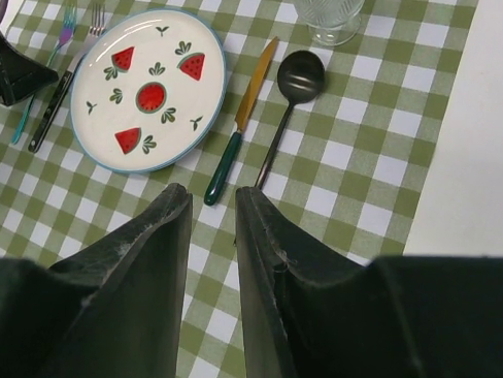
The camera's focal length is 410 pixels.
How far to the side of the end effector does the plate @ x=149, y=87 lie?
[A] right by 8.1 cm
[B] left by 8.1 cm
[B] left by 8.1 cm

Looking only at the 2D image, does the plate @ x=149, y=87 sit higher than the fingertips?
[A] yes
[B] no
[A] yes

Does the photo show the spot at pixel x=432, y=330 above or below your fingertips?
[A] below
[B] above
[A] below

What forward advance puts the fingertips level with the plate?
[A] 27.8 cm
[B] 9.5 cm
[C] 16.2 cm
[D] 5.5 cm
[A] 27.8 cm

